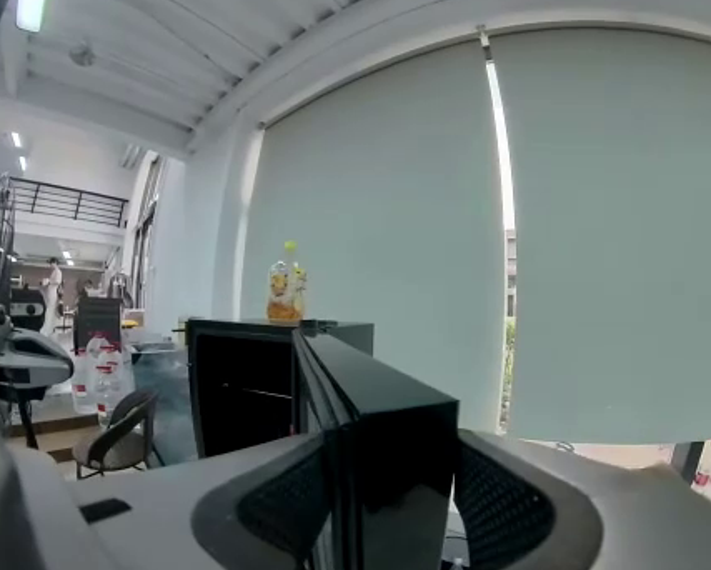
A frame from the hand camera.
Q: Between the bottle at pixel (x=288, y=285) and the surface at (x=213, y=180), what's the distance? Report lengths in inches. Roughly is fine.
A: My estimate is 75 inches.
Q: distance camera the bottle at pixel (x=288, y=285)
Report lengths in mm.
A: About 615 millimeters.
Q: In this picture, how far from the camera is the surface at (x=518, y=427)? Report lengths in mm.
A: I'd estimate 740 millimeters.
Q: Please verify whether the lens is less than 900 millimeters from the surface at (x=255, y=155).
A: No.
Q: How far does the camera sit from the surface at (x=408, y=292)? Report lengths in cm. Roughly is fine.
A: Close to 108 centimeters.
